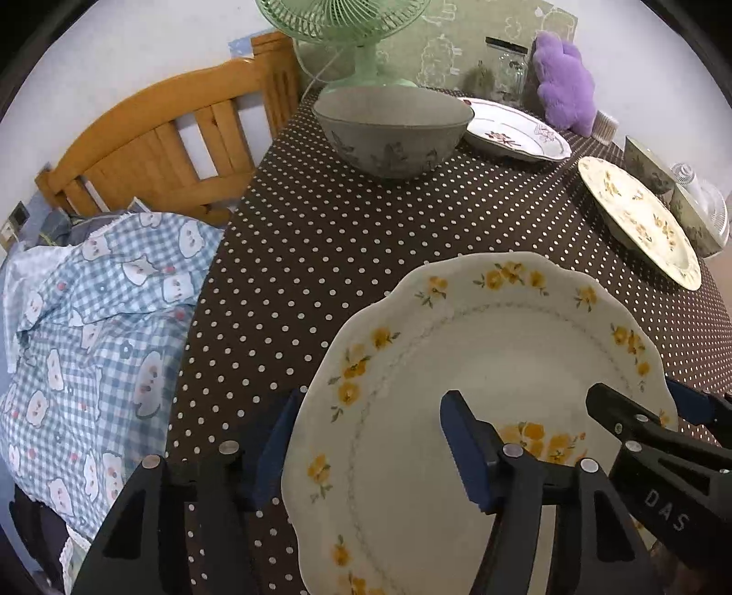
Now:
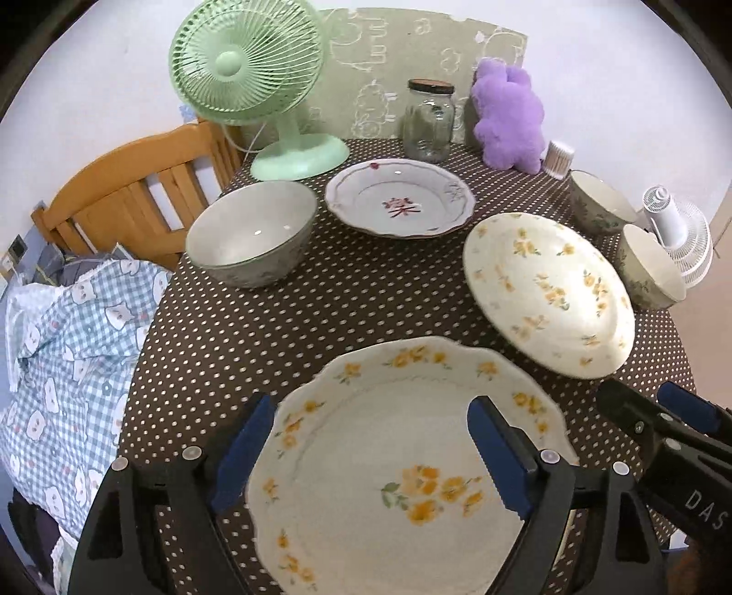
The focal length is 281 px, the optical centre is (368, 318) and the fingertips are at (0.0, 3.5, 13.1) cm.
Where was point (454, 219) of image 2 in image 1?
[553, 155]
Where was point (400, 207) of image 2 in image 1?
[501, 139]
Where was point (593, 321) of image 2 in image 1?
[669, 253]
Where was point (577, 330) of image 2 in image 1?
[661, 258]
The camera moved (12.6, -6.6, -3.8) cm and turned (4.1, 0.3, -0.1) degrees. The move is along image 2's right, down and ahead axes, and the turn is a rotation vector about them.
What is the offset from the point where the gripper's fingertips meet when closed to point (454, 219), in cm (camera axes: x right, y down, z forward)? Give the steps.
Same point in image 1: (553, 155)
Lens distortion: too large to triangulate
Estimated depth ~ 28.1 cm
Right of the camera ~ 9.3 cm
Down from the camera ~ -10.8 cm
From the fingertips = (right, down, depth) - fingertips = (9.3, -10.8, 28.1) - (0.0, 3.5, 13.1) = (9.3, -14.3, 15.0) cm
Between the fingers? no
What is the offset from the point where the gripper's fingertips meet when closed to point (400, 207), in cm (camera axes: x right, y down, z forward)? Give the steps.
Same point in image 1: (501, 139)
Lens distortion: too large to triangulate
Estimated depth ~ 32.3 cm
Right of the camera ~ 3.8 cm
Down from the camera ~ -13.6 cm
From the fingertips = (right, down, depth) - fingertips = (3.8, -13.6, 32.3) - (0.0, 3.5, 13.1) = (3.8, -17.1, 19.2) cm
Between the fingers? no
